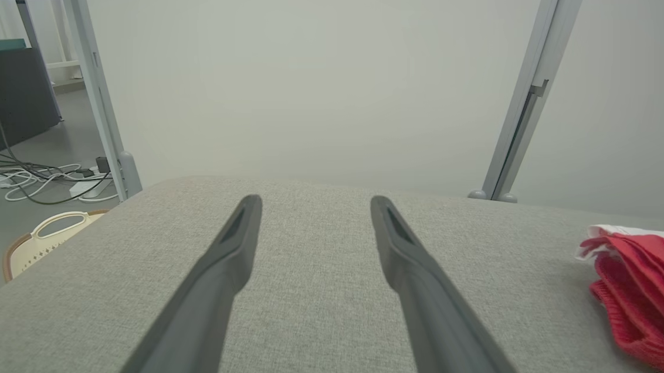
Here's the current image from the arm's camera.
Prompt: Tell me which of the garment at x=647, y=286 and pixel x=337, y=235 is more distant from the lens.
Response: Pixel x=337, y=235

